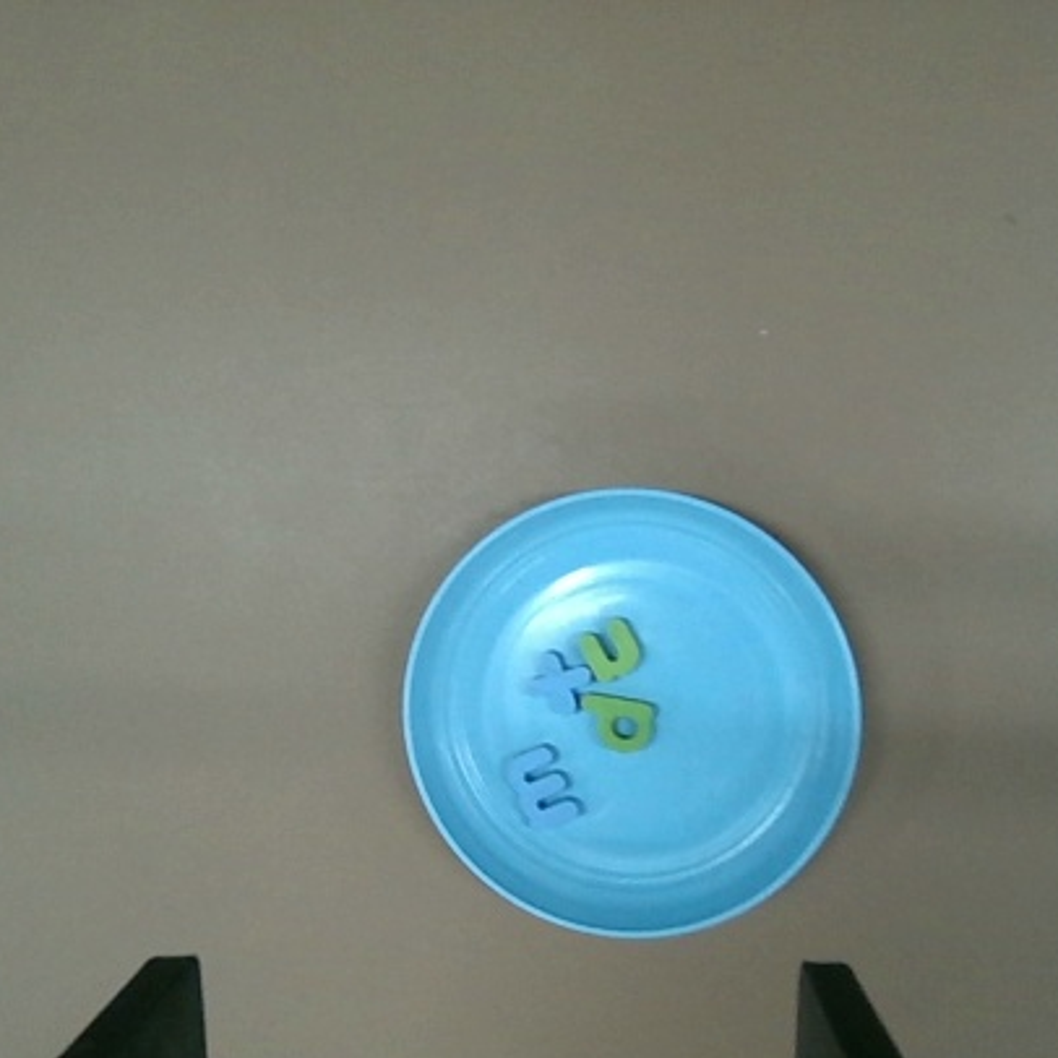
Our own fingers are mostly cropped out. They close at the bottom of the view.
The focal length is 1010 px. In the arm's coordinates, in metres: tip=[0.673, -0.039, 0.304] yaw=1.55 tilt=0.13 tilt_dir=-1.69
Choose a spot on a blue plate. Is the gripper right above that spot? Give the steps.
Blue plate: pixel (634, 702)
Going straight down, the gripper lands at: (626, 721)
Offset right in the image ≈ 0.004 m
Offset up in the image ≈ 0.009 m
Image right, in the arm's axes = (cos(yaw), sin(yaw)) = (cos(1.55), sin(1.55)) = (0.021, 1.000)
Image up, in the arm's axes = (-sin(yaw), cos(yaw)) = (-1.000, 0.021)
Move = offset right · image right + offset up · image up = 0.004 · (0.021, 1.000) + 0.009 · (-1.000, 0.021) = (-0.009, 0.004) m
Goal = tip + move = (0.673, -0.039) + (-0.009, 0.004) = (0.664, -0.035) m
Distance to move = √((-0.009)² + 0.004²) = 0.010 m
Lined up (within 0.02 m)? 0.010 < 0.02, so yes
